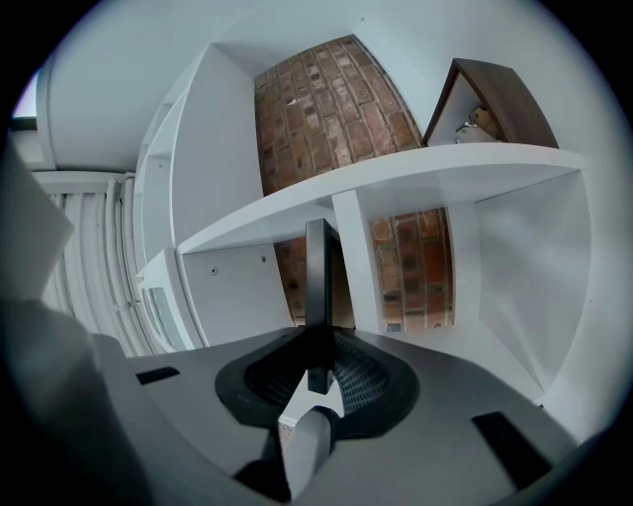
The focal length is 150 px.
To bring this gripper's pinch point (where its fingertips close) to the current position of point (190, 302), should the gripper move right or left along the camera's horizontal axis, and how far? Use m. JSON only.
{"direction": "left", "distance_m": 0.190}

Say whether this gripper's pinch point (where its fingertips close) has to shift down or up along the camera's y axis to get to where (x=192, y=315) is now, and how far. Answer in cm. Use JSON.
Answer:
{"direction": "down", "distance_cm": 4.7}

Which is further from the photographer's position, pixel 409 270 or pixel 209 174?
pixel 409 270

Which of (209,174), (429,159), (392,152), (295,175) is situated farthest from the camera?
(295,175)

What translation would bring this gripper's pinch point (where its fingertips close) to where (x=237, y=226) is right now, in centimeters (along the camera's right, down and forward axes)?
(-6.5, -7.6, 1.5)

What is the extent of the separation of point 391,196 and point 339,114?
437 mm

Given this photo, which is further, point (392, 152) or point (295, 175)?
point (295, 175)

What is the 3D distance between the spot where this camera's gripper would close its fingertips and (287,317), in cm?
31.2

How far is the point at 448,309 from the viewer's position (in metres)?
0.317

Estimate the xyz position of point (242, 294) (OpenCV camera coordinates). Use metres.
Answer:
(-0.148, 0.082, 0.268)

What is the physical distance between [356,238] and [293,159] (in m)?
0.450

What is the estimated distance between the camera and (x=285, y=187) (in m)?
0.441

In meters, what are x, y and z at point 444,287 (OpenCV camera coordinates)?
(0.329, 0.091, 0.318)

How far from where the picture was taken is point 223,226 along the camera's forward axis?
0.424 ft

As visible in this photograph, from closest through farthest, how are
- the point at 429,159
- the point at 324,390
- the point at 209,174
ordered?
the point at 429,159, the point at 324,390, the point at 209,174

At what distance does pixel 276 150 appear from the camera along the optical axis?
1.432 feet

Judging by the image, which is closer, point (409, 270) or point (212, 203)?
point (212, 203)

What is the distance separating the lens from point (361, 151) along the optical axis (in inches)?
13.86

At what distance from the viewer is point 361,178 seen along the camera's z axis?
0.081m

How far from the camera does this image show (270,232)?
197mm

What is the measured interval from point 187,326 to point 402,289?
46.3 cm

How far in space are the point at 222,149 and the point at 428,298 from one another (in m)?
0.635

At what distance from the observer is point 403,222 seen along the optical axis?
339mm

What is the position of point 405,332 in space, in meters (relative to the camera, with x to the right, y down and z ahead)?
(0.199, 0.186, 0.292)

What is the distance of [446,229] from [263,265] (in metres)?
0.456

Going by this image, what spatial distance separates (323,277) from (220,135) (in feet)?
1.344

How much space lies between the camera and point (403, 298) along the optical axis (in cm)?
36.0
